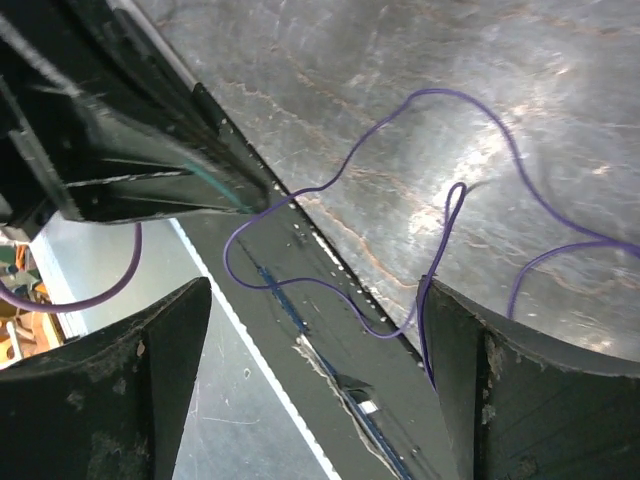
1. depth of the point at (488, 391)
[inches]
3.6
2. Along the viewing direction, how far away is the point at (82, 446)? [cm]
7.0
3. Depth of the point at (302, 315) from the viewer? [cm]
27.2
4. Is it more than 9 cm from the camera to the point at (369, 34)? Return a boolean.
true
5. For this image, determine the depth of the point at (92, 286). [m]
0.553
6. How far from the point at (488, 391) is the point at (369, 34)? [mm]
186
